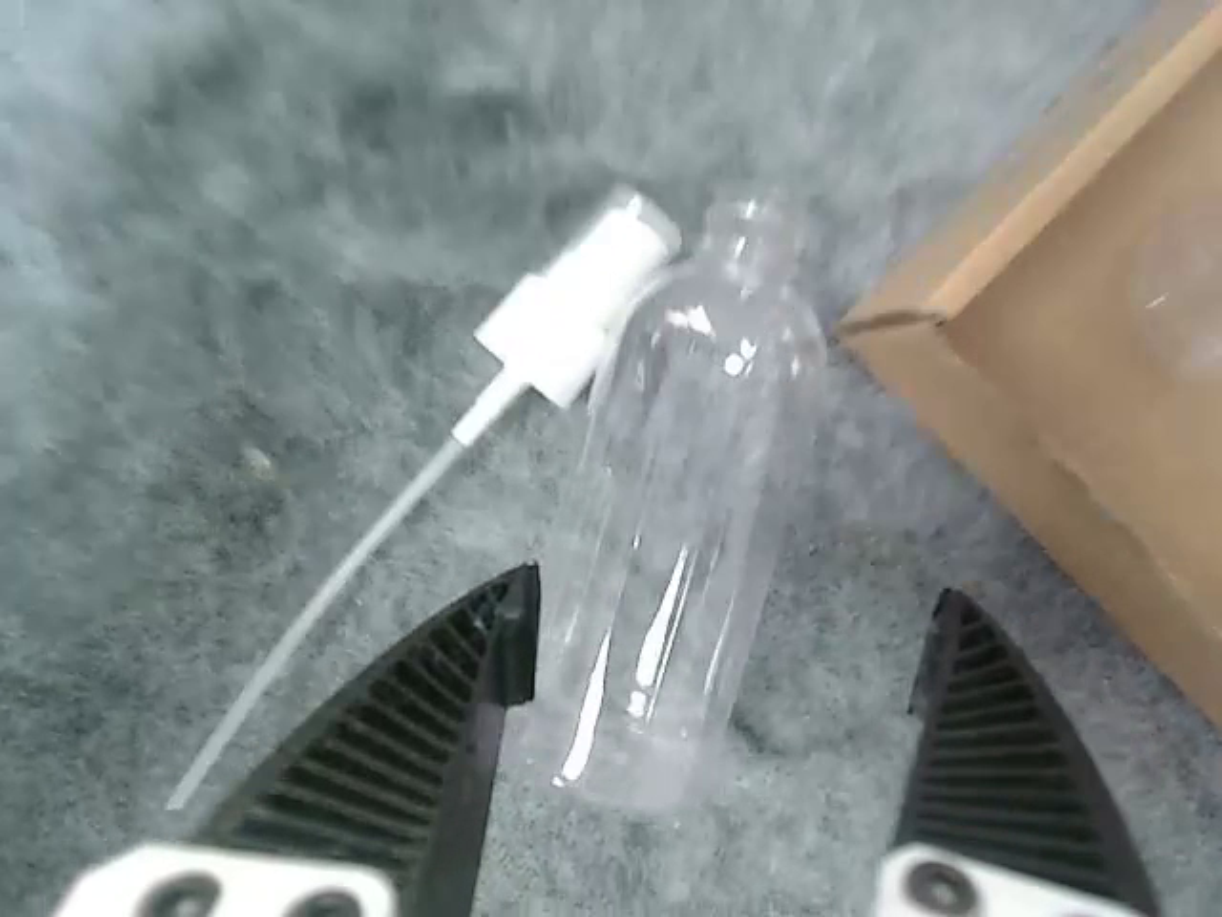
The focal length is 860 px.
How wide must the gripper open to fit around the bottle at <663, 545>? (Unit: cm) Round it. Say it as you would aloud.

Five centimetres.

In three-dimensional space, how far apart are the cardboard box at <1012, 335> and the bottle at <663, 545>? (Unit: cm) Round it. Say it as you would aloud.

Nine centimetres.

What's the depth of the cardboard box at <1012, 335> in this frame? (Unit: cm) Round it. Say it as you would aloud.

Eighteen centimetres.

